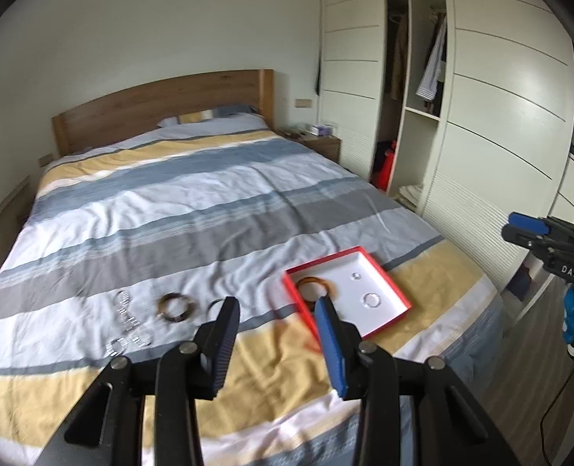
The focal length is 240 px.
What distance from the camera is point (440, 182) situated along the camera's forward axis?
46.76 inches

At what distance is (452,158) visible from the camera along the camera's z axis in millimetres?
1063

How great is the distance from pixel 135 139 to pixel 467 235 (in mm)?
2146

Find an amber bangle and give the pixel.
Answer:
(316, 284)

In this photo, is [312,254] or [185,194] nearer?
[312,254]

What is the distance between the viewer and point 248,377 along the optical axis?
0.345 meters

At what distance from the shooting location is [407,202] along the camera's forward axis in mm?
1594

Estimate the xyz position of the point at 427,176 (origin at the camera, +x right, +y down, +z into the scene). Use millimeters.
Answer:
(875, -355, 1269)

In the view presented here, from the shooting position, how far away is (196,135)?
141.2cm

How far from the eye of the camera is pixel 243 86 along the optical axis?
1634 mm

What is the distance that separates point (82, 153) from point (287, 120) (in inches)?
69.28

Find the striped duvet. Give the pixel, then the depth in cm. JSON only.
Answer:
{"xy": [204, 197], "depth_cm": 81.2}

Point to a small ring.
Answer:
(357,276)

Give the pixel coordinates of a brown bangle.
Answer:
(177, 308)

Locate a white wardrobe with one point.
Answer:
(494, 115)

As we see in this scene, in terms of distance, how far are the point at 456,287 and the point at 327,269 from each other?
0.362m

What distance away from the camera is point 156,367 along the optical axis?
66 millimetres

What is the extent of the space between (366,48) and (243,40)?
958 millimetres

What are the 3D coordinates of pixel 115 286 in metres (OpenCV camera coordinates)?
(-0.417, 0.129, 0.459)

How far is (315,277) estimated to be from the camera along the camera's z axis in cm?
52.8

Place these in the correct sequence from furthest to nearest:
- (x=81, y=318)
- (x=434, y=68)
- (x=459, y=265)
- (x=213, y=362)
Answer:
(x=434, y=68)
(x=459, y=265)
(x=81, y=318)
(x=213, y=362)

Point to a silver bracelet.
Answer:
(371, 300)

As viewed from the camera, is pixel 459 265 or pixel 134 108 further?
pixel 134 108
